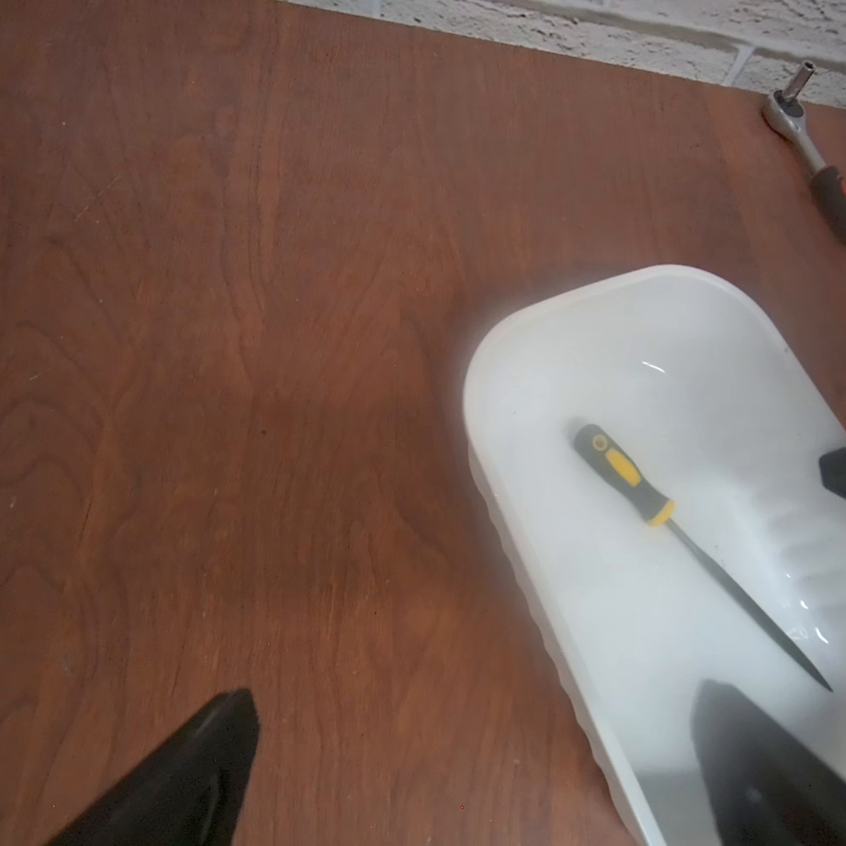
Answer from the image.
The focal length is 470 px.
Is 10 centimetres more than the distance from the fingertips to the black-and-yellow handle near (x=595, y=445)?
no
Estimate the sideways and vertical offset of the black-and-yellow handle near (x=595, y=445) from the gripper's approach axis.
6.2 centimetres to the right; 3.9 centimetres down
